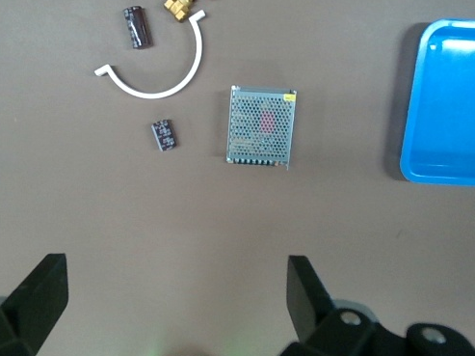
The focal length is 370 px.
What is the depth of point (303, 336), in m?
0.118
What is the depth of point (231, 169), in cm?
64.9
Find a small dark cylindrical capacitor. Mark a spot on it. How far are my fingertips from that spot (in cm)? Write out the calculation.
Where the fingertips would meet: pixel (177, 275), depth: about 16.4 cm
Small dark cylindrical capacitor: pixel (134, 13), depth: about 57.6 cm
Forward = object depth - fingertip depth = 57.6 - 16.4 = 41.2 cm
Right of the fingertips: about -9.2 cm
Down from the fingertips: about -24.8 cm
Total distance = sqrt(forward^2 + right^2 + down^2) = sqrt(41.2^2 + (-9.2)^2 + (-24.8)^2) = 49.0 cm
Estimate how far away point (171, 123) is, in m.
0.635
